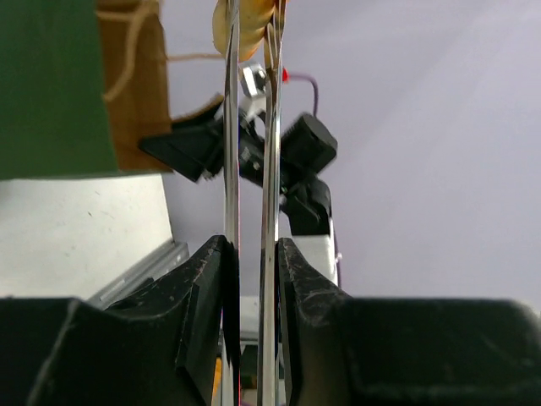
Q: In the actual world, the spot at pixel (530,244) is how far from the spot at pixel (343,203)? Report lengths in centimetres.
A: Just about 45.0 cm.
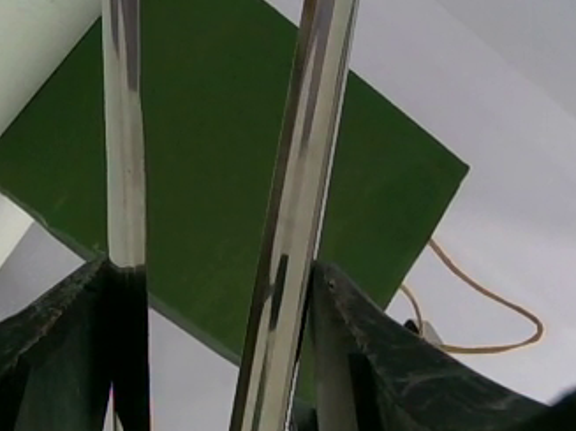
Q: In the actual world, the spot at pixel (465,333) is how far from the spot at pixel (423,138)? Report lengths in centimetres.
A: Just about 65.6 cm.
